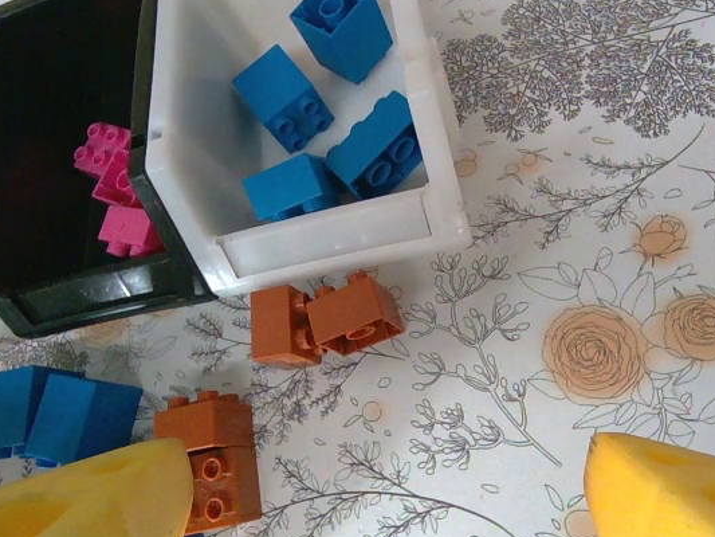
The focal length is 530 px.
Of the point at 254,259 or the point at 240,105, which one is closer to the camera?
the point at 254,259

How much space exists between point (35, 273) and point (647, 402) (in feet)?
0.995

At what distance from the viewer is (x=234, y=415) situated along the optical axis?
0.787ft

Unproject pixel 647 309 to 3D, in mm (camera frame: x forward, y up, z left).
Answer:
(205, -17, -117)

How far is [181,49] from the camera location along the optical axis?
0.242m

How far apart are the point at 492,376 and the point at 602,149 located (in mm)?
114

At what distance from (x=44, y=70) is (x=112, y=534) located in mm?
329

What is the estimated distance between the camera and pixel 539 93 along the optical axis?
0.825ft

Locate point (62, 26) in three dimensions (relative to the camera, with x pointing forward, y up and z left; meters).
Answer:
(0.301, 0.137, 0.167)

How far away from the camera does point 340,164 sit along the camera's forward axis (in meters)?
0.237

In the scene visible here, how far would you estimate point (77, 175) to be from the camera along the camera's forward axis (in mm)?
329

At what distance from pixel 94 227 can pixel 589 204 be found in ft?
0.924

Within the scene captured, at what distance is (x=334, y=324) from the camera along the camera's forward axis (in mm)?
218

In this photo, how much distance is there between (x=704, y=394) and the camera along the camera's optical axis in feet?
0.621

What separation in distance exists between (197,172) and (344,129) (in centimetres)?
8.7

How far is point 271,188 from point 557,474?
0.539ft

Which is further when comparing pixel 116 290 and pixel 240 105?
pixel 240 105

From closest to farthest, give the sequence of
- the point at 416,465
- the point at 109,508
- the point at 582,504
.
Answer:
the point at 109,508 < the point at 582,504 < the point at 416,465

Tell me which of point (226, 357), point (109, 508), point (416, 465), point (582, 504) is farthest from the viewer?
point (226, 357)

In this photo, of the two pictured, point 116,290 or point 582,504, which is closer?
point 582,504

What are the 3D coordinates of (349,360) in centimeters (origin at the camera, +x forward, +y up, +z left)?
(24.5, -4.3, 0.4)

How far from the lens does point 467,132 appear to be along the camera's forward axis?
259mm

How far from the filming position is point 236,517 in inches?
8.74
